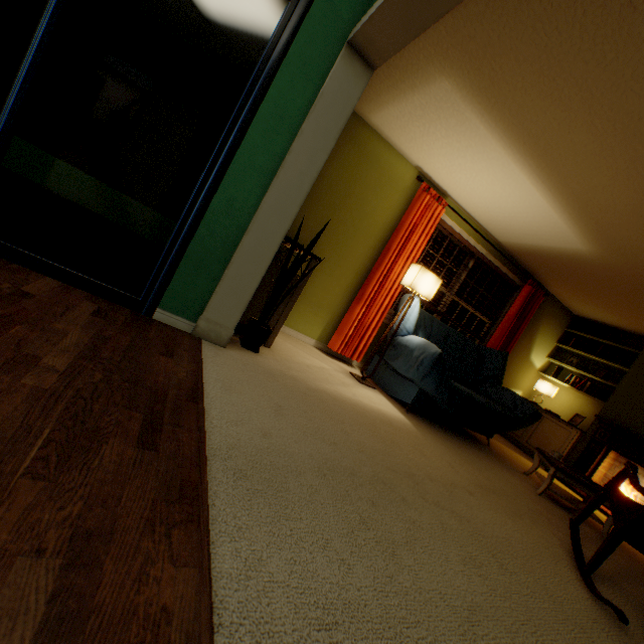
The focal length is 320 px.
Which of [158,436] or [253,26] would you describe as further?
[253,26]

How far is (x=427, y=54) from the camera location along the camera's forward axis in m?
2.27

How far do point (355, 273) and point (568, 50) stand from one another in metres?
2.59

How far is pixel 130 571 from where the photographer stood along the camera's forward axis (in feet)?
2.28

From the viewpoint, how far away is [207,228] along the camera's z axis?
80.9 inches

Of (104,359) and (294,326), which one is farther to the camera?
(294,326)

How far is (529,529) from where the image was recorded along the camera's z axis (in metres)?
2.18

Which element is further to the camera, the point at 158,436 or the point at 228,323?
the point at 228,323

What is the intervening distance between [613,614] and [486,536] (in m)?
0.74

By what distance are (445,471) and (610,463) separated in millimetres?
4161

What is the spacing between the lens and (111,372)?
132 cm

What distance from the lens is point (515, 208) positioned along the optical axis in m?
3.53

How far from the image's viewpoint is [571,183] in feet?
8.87

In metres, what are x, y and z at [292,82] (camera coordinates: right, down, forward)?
(-0.18, -1.47, 1.97)

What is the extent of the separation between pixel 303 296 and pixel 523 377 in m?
4.53

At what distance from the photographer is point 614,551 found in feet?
9.04

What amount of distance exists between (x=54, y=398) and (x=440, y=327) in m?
4.12

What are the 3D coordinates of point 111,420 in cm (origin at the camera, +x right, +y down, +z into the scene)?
(-70, 33, 107)

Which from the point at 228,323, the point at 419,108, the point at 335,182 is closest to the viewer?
the point at 228,323

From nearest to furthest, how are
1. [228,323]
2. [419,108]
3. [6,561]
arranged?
[6,561] → [228,323] → [419,108]

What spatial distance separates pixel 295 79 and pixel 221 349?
178 cm

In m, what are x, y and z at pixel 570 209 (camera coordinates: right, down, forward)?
(2.34, -1.06, 3.04)

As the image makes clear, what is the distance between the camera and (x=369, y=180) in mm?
3725
